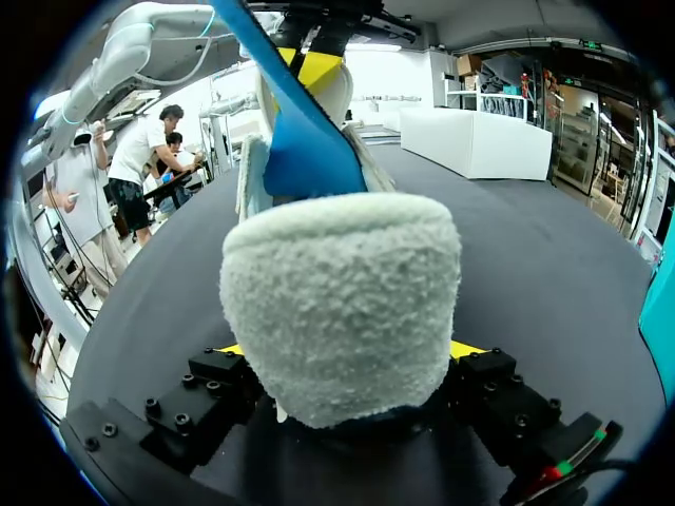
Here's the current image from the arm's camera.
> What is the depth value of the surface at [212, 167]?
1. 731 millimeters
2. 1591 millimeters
2.
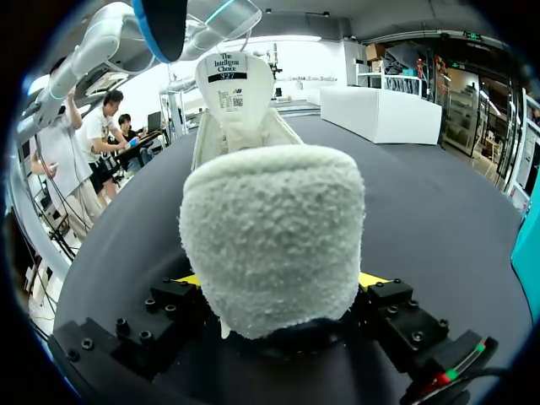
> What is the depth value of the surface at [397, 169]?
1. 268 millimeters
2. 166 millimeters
1.
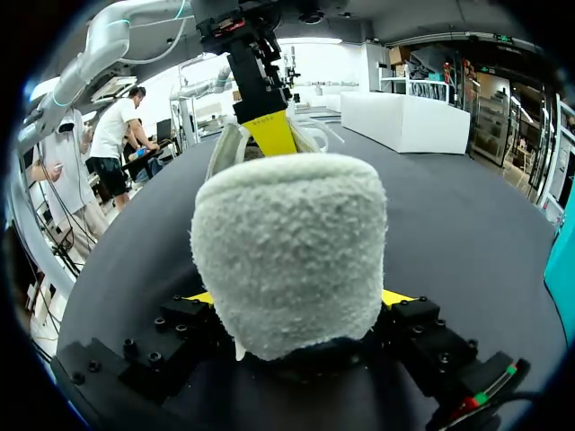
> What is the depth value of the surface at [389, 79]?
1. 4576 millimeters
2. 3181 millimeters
2.
